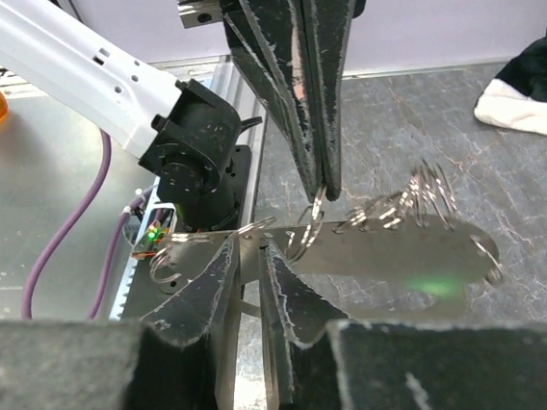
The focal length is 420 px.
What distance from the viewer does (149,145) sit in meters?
0.336

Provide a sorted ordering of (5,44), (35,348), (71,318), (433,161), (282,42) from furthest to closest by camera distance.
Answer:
(433,161) → (71,318) → (5,44) → (282,42) → (35,348)

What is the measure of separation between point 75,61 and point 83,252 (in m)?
0.227

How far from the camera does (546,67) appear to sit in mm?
477

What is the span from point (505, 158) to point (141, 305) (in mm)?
402

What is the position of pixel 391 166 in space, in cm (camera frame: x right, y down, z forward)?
(13.0, -4.3, 46.5)

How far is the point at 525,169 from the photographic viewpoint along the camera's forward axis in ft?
1.428

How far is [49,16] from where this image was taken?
0.302 meters

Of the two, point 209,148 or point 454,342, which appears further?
point 209,148

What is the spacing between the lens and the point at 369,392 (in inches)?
1.22

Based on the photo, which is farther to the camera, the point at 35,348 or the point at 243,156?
the point at 243,156

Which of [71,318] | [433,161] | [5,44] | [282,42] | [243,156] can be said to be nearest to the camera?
[282,42]

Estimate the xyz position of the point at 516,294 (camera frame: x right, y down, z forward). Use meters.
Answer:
(0.204, 0.076, 0.358)

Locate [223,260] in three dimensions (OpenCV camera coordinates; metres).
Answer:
(-0.014, 0.016, 0.119)

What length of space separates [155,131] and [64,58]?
85mm

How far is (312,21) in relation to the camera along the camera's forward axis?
0.127m

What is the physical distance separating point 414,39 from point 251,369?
510 millimetres

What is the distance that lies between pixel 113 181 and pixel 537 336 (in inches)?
21.05

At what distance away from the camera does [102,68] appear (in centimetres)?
31.4

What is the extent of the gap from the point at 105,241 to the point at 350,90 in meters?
0.360

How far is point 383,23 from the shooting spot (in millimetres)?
596

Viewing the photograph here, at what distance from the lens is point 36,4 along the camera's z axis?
0.981ft

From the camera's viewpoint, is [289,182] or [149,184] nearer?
[289,182]
